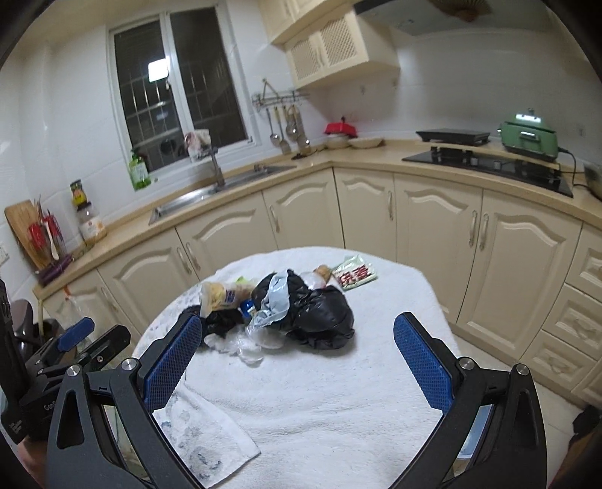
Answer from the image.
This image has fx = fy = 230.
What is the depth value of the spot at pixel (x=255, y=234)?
Approximately 109.4 cm

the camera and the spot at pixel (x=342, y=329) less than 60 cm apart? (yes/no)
Yes

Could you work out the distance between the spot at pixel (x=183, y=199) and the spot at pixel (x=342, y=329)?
Approximately 117.0 cm

